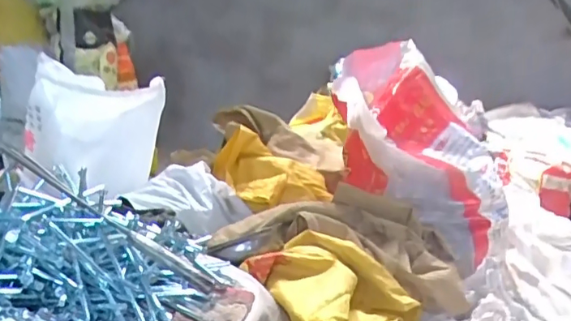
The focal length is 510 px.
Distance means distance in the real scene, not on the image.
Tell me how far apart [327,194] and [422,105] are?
0.305 m

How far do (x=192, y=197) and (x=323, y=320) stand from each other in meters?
0.471

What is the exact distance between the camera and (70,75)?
1.218m

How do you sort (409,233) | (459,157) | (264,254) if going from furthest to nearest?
(459,157), (409,233), (264,254)

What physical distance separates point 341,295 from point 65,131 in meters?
0.867

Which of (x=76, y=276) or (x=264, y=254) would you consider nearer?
(x=76, y=276)

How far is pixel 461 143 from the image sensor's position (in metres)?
1.141

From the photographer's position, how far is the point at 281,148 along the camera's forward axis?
1.141 m

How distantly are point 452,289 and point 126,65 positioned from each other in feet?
6.550

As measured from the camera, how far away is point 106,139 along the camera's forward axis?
1210 millimetres

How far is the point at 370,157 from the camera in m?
0.892

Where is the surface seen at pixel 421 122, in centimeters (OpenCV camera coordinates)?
(29.4, -8.2, 110.0)

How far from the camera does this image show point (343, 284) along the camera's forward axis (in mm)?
687

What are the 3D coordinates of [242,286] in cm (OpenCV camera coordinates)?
(-5.5, 15.9, 64.2)

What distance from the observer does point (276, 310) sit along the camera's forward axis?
0.649m

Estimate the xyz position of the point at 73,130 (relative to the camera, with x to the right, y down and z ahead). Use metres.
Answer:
(-0.509, -0.071, 1.223)

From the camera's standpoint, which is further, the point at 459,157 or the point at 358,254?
the point at 459,157

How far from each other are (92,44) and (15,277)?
1.747 metres

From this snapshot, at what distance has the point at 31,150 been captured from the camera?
1.368 meters

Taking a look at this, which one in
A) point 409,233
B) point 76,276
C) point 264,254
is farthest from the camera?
point 409,233

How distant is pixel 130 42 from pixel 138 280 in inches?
73.79

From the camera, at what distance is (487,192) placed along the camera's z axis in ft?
3.351
